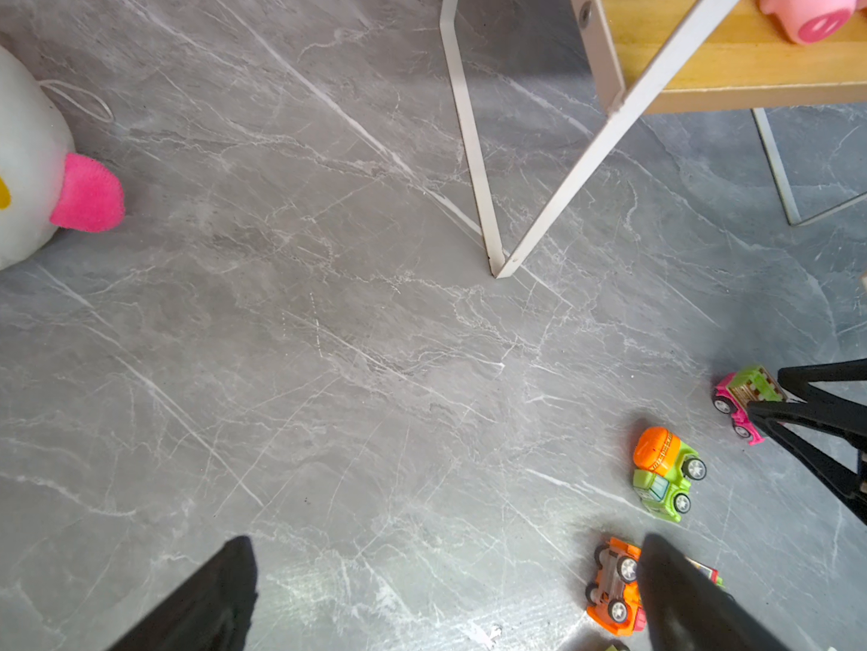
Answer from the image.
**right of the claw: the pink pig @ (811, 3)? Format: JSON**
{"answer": true}

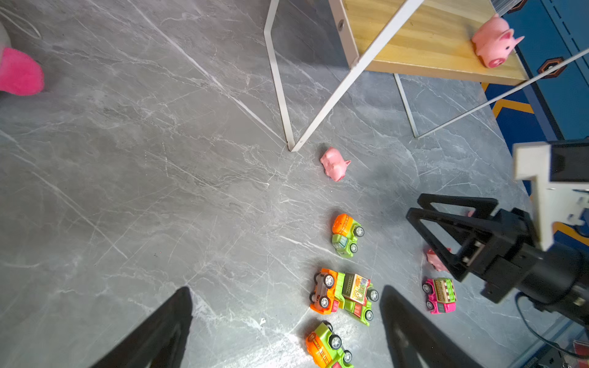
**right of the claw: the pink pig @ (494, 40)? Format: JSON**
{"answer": true}

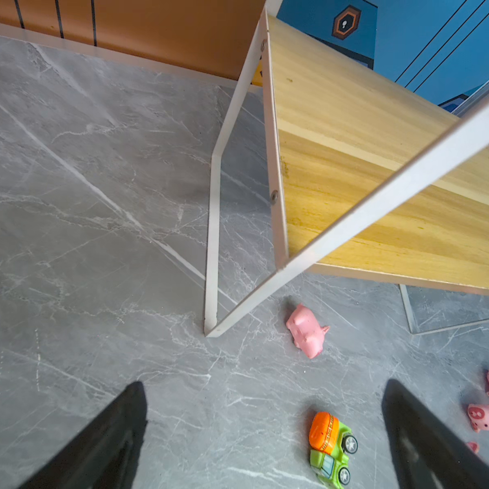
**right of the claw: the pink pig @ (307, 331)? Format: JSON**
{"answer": true}

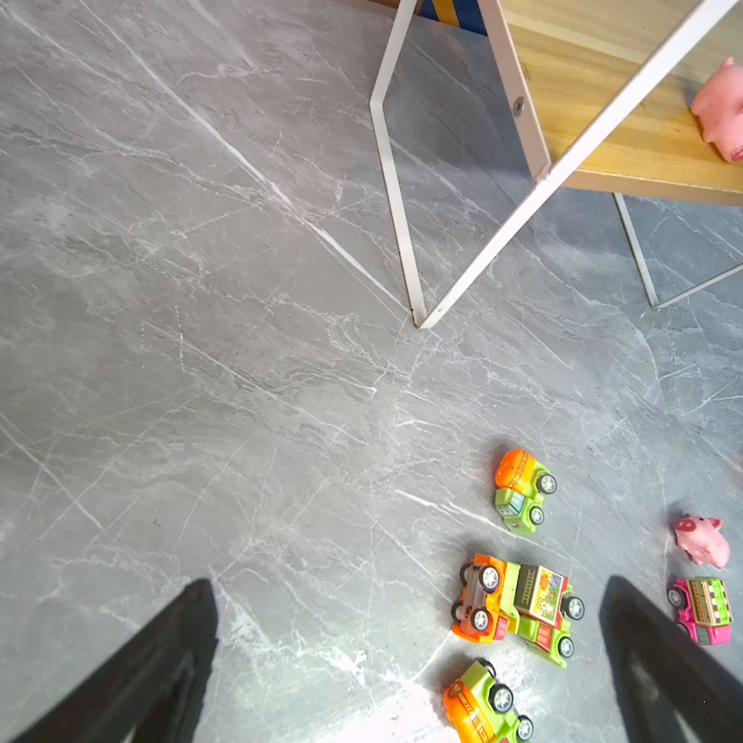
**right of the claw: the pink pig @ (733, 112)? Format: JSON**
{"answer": true}

